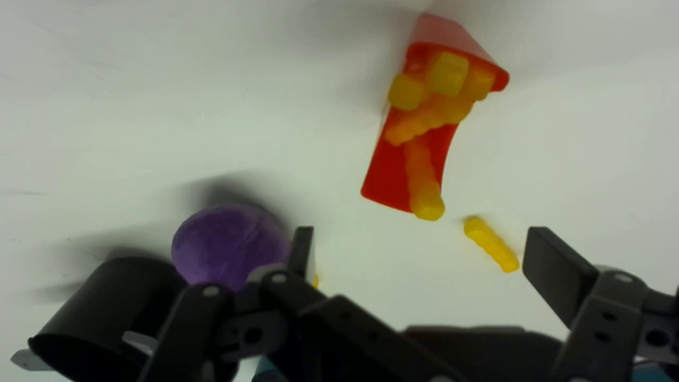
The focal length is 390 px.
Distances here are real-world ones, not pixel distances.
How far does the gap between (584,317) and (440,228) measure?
0.188 metres

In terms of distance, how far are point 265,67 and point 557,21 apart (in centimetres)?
14.8

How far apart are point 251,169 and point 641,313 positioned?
22.1 cm

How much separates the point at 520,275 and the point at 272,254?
189 millimetres

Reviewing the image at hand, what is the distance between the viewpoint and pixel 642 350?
0.376 feet

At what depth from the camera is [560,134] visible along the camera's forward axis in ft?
0.722

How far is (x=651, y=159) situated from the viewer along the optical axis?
22.3 cm

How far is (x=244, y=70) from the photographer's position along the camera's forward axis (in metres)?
0.219

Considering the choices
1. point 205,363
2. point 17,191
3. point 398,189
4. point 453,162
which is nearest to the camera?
point 205,363

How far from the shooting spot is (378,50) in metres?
0.203

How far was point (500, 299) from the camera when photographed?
0.319 meters

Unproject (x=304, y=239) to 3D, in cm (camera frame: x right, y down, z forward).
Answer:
(-1.3, 1.7, 14.2)

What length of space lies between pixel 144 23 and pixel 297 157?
0.368ft

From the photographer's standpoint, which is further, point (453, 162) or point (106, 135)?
point (106, 135)

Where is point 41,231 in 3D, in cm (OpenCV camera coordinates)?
(-26.1, 3.4, 34.0)

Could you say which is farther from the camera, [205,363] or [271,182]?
[271,182]

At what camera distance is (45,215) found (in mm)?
325

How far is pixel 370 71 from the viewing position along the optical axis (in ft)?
0.691

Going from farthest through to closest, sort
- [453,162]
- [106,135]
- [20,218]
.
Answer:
[20,218]
[106,135]
[453,162]

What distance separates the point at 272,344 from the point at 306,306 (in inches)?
1.12

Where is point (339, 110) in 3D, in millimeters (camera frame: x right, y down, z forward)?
(-1, -48, 228)

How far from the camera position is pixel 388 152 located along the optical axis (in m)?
0.192

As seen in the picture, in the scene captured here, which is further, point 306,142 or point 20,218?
point 20,218
